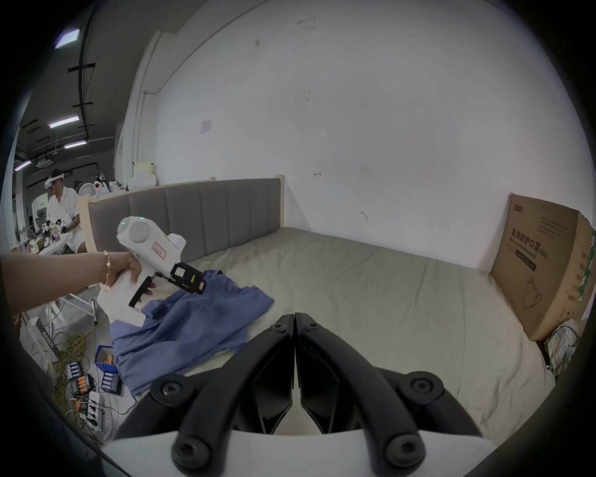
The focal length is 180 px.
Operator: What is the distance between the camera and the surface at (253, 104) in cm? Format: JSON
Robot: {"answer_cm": 117.7}
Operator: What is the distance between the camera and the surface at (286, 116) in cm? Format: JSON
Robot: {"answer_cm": 107.3}
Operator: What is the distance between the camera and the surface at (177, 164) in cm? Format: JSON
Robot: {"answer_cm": 212.0}
